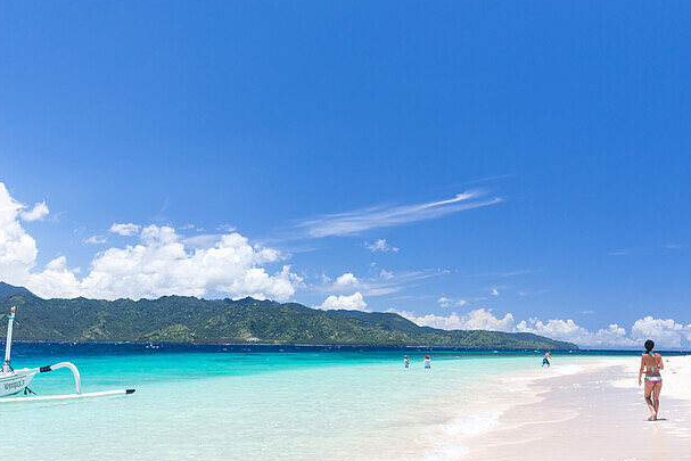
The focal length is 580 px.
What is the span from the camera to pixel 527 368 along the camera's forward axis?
2747 inches

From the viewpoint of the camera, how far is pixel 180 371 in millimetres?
59626

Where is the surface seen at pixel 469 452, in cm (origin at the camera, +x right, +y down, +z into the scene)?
(276, 501, 1330)

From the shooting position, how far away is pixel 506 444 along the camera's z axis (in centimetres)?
1421

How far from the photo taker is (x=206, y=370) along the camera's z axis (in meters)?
63.1

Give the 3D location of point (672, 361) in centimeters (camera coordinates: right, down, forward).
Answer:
(3996, 1615, 7363)

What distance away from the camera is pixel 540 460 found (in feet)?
38.6

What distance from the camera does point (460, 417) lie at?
20.3 meters

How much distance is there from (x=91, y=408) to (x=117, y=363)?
53.4 metres

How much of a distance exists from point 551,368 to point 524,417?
51271 mm

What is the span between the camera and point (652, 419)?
17.2 m

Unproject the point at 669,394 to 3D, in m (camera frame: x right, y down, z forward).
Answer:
(14.30, 7.28, 26.53)

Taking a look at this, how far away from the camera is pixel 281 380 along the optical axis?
44.8 metres

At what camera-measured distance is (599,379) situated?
42.8 m
